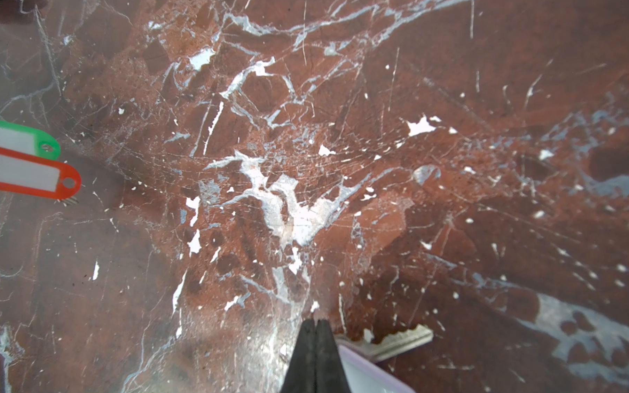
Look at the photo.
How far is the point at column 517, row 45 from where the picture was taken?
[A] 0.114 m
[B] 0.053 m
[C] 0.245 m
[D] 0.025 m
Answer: [A]
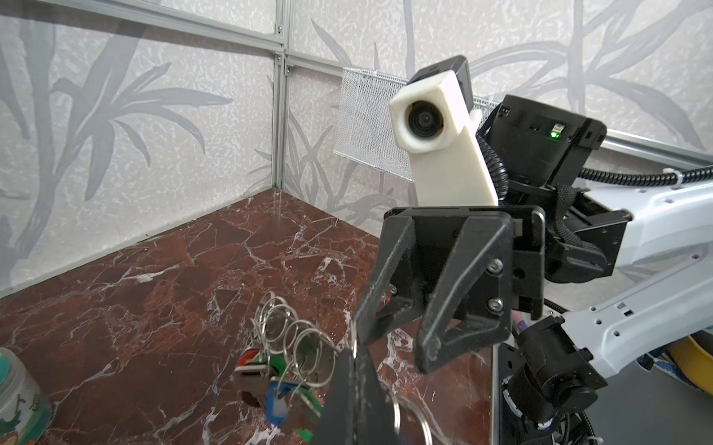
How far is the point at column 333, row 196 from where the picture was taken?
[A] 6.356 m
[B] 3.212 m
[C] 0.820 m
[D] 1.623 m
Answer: [C]
